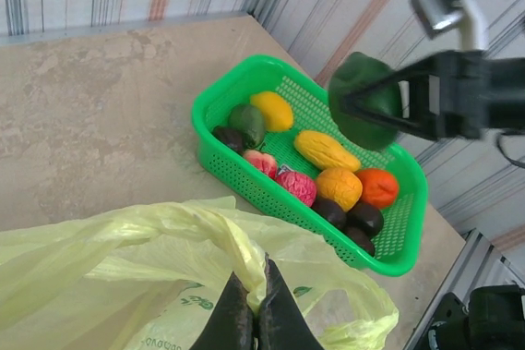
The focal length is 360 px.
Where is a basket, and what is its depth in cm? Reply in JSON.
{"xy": [262, 72], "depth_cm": 64.2}
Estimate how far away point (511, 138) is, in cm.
66.0
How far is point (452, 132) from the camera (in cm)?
26.7
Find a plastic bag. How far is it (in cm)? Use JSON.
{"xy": [93, 300], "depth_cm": 25.8}
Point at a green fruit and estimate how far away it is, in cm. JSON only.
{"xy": [245, 118], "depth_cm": 58.1}
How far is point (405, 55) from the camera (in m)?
0.743
